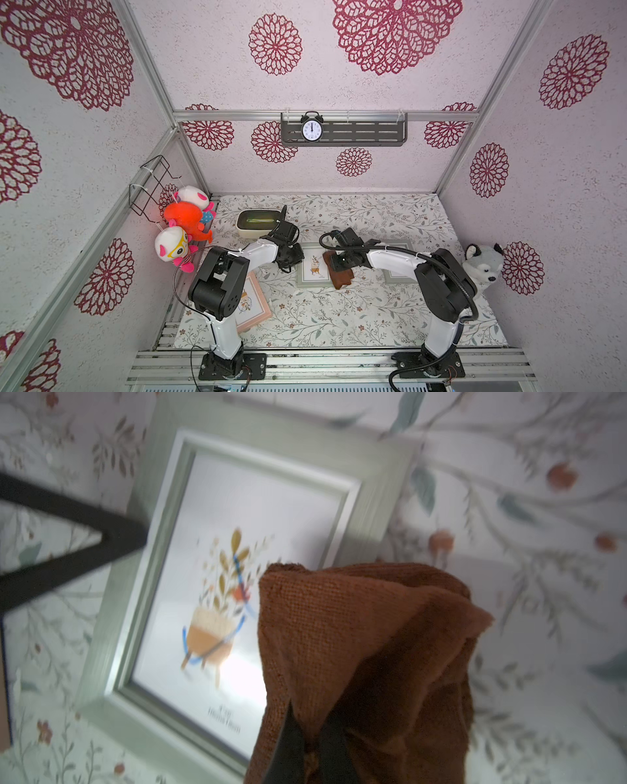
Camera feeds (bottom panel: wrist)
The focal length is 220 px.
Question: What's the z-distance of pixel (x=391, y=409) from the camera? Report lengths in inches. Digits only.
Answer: 4.4

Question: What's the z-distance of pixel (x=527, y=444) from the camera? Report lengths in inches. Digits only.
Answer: 3.9

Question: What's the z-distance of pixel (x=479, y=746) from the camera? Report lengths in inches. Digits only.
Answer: 4.2

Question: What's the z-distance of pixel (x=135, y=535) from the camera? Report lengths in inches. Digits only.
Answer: 4.7

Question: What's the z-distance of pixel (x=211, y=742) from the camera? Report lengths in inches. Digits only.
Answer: 5.6

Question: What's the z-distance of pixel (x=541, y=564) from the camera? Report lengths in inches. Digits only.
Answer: 3.9

